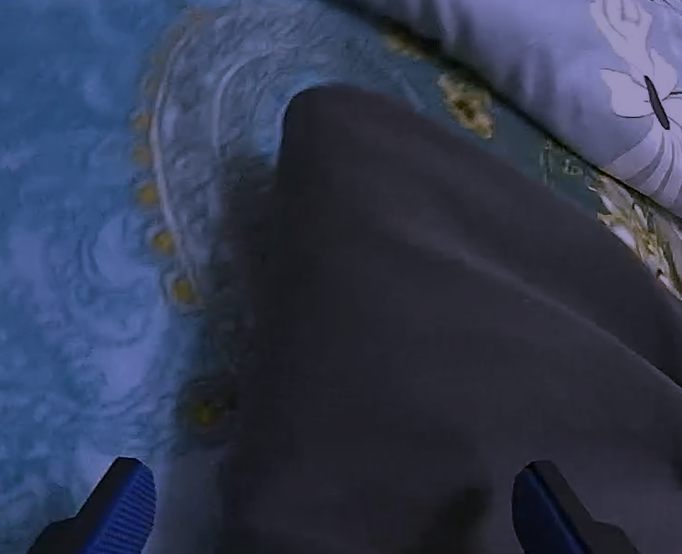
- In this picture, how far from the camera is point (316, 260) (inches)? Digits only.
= 5.8
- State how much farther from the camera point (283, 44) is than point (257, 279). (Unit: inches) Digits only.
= 1.4
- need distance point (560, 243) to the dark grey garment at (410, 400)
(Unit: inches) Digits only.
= 3.1
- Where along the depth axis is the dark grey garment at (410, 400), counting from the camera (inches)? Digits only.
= 5.4
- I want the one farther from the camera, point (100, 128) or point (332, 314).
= point (100, 128)
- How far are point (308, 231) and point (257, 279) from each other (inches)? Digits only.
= 1.7
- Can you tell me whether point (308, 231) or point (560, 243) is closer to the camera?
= point (308, 231)
